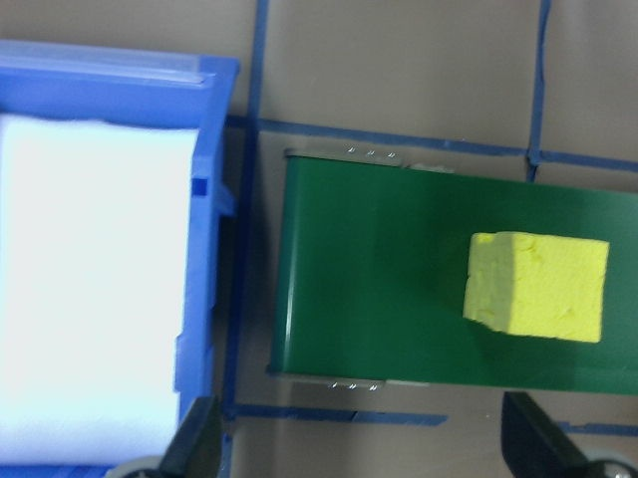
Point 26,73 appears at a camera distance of 301 millimeters.
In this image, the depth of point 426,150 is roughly 391 millimeters.
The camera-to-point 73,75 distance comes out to 304 millimeters.
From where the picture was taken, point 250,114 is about 380 millimeters away.
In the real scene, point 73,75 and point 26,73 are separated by 30 millimeters, point to point.
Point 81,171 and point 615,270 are 393 millimeters apart.
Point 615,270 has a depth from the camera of 331 millimeters.
